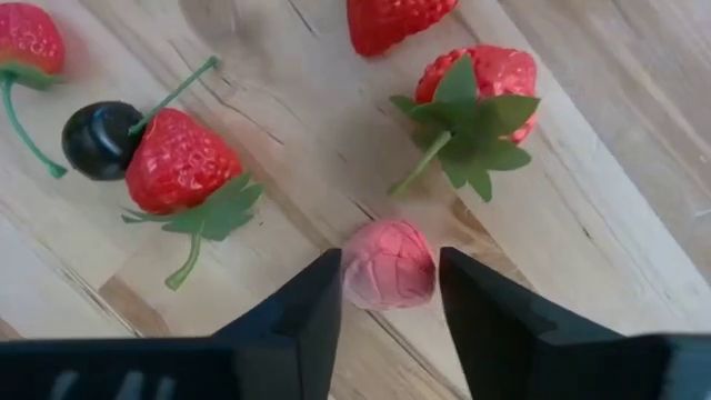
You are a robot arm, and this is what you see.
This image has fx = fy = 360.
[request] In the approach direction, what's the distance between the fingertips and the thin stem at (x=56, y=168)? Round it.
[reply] 1 inch
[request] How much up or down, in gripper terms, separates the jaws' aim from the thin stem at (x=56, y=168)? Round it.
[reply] up by 1 inch
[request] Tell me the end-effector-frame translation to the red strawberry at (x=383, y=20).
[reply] left by 5 mm; up by 67 mm; forward by 10 mm
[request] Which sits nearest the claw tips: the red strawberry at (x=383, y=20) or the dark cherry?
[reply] the red strawberry
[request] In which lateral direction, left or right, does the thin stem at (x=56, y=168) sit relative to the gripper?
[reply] left
